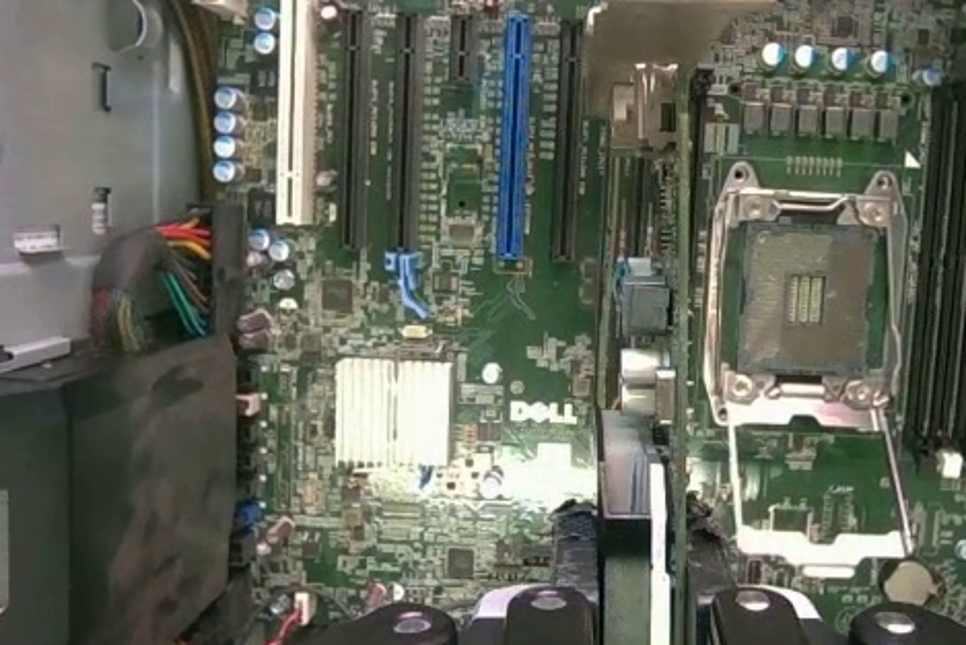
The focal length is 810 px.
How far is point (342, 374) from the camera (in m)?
0.31
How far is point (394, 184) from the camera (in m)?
0.31
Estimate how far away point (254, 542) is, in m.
0.32
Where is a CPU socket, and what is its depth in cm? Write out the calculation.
Location: (804, 332)
Opposite edges: (799, 414), (810, 192)
Size in the image = √((810 - 799)² + (414 - 192)²) = 222 px
Actual size ≈ 8.6 cm
Depth = focal length · actual size / size in the image = 810 · 8.6 / 222 = 31.4 cm
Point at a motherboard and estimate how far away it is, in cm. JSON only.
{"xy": [483, 264], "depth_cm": 31.6}
